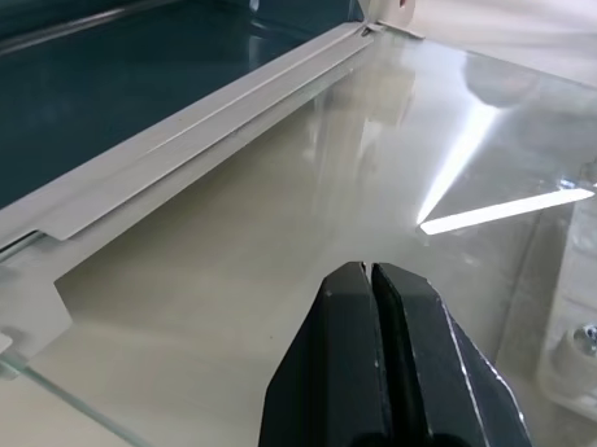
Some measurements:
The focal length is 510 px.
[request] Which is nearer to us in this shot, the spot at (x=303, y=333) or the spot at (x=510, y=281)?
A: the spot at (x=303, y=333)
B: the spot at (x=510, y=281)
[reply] A
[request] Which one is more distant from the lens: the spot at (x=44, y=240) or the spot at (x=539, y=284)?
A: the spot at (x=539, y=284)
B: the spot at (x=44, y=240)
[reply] A
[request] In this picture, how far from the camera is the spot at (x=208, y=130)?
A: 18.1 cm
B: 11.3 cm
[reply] A
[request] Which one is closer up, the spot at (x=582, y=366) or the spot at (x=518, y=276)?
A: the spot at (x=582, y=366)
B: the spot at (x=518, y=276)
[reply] A
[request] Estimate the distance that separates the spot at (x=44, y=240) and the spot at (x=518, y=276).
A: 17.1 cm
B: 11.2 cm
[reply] A
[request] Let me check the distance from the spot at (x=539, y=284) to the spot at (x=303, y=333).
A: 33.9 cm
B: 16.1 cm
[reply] B
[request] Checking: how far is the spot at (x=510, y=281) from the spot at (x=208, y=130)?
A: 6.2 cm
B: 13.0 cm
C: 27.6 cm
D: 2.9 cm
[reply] B
